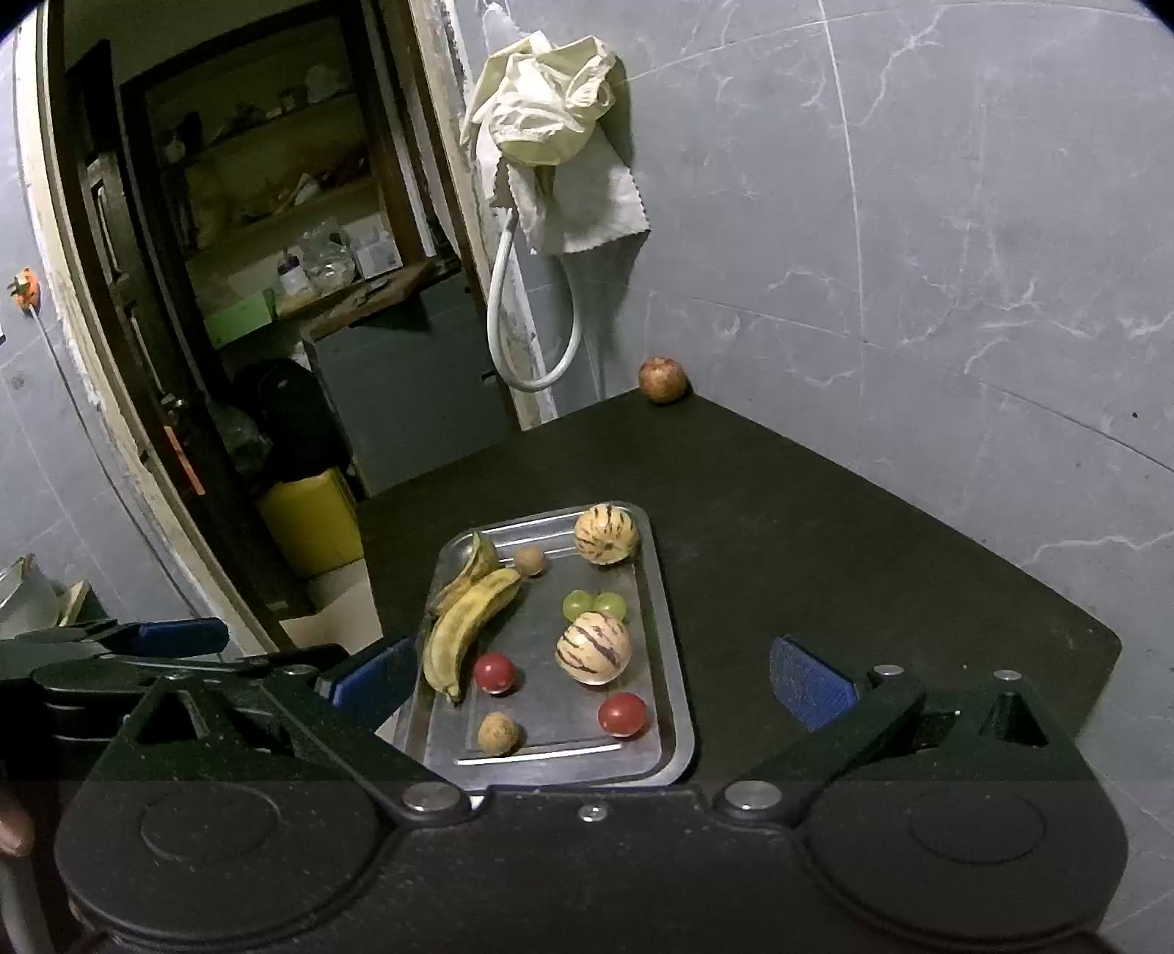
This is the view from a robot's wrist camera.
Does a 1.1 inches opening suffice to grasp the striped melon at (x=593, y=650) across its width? Nope
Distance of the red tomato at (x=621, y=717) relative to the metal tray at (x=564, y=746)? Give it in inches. 1.9 inches
